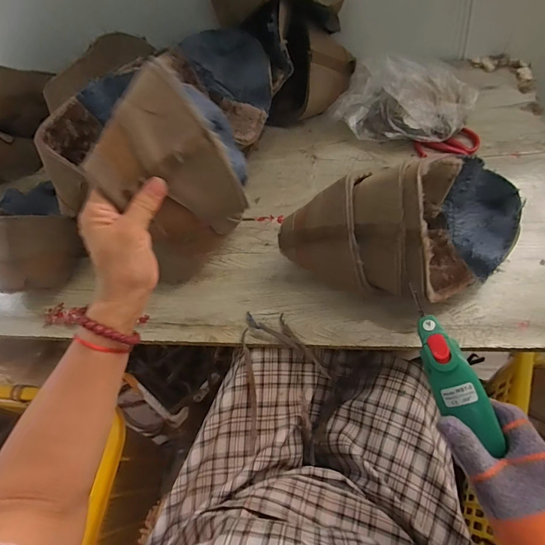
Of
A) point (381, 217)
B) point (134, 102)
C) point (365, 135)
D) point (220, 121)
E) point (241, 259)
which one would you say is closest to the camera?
point (134, 102)

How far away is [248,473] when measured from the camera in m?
0.441

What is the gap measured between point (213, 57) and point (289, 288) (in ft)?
1.371

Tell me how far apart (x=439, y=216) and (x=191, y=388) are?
0.652 m

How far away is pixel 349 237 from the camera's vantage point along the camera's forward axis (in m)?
0.453

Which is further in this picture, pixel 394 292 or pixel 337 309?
pixel 337 309

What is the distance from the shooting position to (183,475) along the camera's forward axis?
0.443 m

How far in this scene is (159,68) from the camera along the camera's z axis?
1.019 feet

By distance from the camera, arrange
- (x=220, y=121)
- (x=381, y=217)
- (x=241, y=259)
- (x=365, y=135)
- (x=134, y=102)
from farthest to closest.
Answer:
(x=365, y=135) → (x=241, y=259) → (x=220, y=121) → (x=381, y=217) → (x=134, y=102)

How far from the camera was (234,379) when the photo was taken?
50.3 centimetres

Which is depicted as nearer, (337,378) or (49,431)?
(49,431)

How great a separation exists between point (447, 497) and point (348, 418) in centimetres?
15.1

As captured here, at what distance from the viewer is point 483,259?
491 mm

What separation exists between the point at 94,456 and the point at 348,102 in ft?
2.181

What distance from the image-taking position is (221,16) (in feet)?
2.066

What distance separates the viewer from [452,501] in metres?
0.432

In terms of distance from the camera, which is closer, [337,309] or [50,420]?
[50,420]

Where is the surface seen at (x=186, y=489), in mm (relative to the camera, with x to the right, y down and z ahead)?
(-103, 258, 436)

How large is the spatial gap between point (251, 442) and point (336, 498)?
12.1cm

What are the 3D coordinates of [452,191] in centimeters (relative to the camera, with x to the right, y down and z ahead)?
(24.8, -11.2, 50.6)

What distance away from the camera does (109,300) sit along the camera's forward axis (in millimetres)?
315

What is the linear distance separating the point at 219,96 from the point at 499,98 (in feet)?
1.747

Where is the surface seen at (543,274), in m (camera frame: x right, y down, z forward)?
(0.388, 0.003, 0.524)
